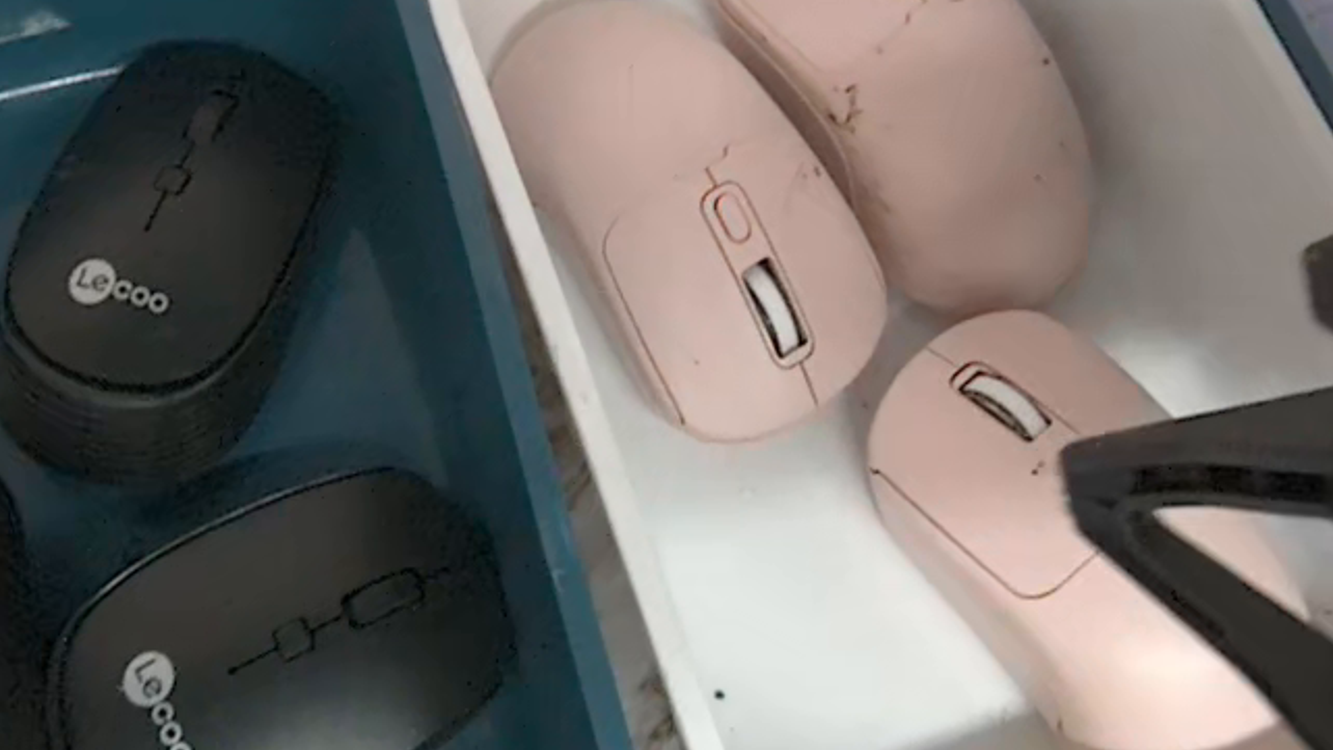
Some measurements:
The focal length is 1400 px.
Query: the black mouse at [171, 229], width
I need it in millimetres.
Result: 57 mm
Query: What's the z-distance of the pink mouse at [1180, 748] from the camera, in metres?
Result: 0.270 m
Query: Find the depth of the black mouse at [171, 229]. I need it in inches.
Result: 11.3 in
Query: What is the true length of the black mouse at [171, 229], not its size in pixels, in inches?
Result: 3.7 in
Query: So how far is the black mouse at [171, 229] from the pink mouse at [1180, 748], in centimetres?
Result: 22.2 cm
